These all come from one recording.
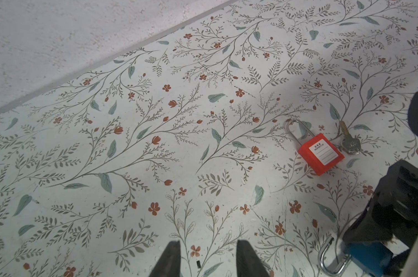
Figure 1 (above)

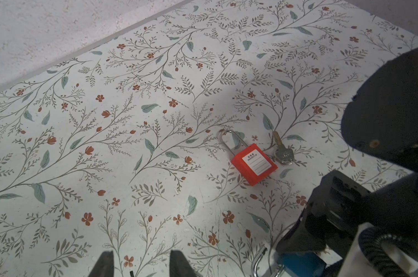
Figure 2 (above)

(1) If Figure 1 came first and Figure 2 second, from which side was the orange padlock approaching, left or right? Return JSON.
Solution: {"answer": "right"}
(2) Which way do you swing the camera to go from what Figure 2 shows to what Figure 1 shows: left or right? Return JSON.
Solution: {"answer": "left"}
